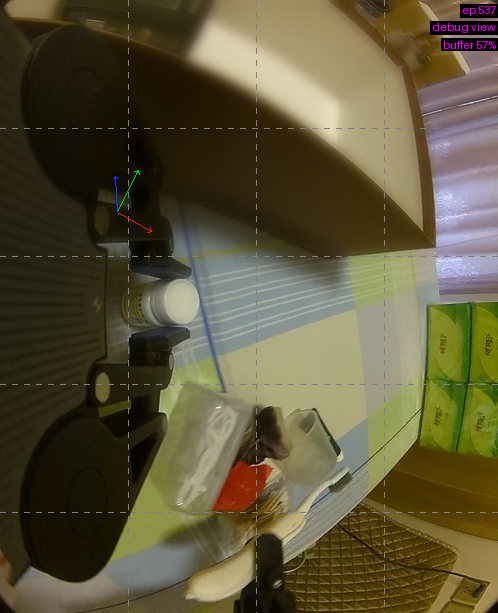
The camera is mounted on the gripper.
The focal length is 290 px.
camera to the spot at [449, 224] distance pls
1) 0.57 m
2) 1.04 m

2

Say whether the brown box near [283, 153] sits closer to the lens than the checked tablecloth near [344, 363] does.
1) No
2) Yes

2

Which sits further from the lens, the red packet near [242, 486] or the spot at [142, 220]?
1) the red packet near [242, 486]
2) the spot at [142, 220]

1

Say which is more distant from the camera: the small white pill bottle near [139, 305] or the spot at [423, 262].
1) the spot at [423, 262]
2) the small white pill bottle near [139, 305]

1

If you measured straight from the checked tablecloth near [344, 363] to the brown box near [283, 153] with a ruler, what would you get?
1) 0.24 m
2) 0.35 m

1

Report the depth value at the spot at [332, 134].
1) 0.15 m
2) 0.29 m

2

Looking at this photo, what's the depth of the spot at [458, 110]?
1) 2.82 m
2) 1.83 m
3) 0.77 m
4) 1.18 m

3

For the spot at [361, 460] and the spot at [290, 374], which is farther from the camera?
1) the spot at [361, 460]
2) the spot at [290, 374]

1

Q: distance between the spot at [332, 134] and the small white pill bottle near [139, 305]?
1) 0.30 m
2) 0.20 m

1

